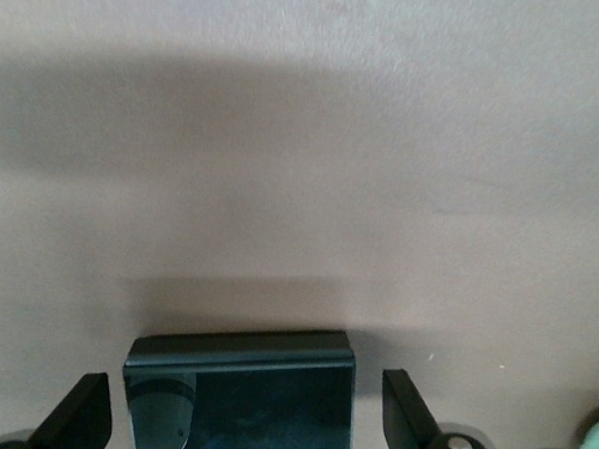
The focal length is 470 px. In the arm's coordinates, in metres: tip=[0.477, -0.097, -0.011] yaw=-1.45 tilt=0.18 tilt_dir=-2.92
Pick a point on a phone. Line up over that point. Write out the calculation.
Phone: pixel (240, 412)
Spot straight below the gripper: (246, 380)
Gap right in the picture ≈ -0.001 m
Gap up in the picture ≈ 0.005 m (measured parallel to the ground, though from here the point appears below the landing spot)
Picture right, in the arm's axes = (cos(yaw), sin(yaw)) = (cos(-1.45), sin(-1.45)) = (0.121, -0.993)
Picture up, in the arm's axes = (-sin(yaw), cos(yaw)) = (0.993, 0.121)
Move = gap right · picture right + gap up · picture up = -0.001 · (0.121, -0.993) + 0.005 · (0.993, 0.121) = (0.005, 0.002) m
Target = tip + move = (0.477, -0.097) + (0.005, 0.002) = (0.482, -0.095) m
Length of the move = √(0.005² + 0.002²) = 0.005 m
Lined up to begin with (within 0.02 m)? 0.005 < 0.02, so yes
